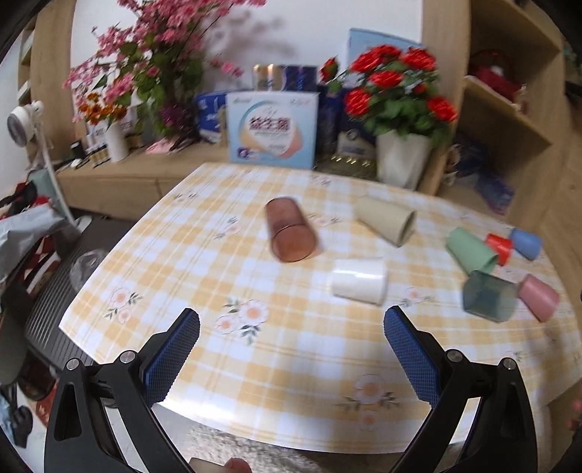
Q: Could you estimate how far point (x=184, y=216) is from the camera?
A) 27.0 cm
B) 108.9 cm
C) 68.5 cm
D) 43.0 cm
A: D
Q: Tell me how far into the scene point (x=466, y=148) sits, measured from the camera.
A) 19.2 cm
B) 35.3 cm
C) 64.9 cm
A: C
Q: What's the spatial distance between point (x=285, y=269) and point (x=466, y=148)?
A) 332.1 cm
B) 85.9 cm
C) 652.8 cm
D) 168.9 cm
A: B
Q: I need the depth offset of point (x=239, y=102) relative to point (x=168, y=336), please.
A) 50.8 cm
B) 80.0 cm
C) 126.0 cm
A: A
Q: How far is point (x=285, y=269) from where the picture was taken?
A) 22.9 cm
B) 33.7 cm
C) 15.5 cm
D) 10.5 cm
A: B
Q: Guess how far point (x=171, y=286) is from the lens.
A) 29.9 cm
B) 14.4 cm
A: A
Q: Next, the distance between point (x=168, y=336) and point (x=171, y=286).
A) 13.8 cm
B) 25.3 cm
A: B
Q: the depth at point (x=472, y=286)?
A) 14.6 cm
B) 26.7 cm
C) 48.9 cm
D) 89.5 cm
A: B
